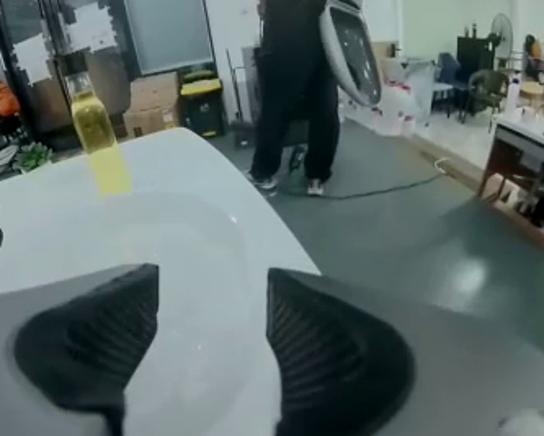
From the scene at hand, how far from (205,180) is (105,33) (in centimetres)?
282.8

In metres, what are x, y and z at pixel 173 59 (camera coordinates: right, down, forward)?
(-1.048, -1.737, 2.196)

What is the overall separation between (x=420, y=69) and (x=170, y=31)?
2.814m

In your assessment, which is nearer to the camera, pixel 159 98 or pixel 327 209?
pixel 327 209

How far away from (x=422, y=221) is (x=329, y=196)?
0.546 m

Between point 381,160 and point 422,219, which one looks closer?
point 422,219

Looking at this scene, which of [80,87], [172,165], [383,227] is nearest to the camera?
[80,87]

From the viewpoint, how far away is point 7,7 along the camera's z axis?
3.390 feet

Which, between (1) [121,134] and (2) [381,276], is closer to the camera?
(2) [381,276]

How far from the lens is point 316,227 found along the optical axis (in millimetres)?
1367

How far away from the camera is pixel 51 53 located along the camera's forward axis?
5.248 feet

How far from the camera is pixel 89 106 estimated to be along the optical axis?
0.208m

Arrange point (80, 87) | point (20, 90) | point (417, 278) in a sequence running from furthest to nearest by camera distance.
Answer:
point (20, 90), point (417, 278), point (80, 87)

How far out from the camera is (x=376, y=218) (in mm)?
1398

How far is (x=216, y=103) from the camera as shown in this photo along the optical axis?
210.4 centimetres

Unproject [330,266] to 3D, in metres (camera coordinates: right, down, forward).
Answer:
(0.270, 0.227, 1.187)

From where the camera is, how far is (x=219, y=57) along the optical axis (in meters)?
2.118

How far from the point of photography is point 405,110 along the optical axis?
2092 mm

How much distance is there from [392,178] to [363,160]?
27.9 cm

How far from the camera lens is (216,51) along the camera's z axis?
6.769ft

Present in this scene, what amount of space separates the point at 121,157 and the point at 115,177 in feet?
0.090

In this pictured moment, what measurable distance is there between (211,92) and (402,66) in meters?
2.068

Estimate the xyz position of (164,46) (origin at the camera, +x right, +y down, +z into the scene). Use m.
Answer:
(-1.130, -1.845, 2.066)
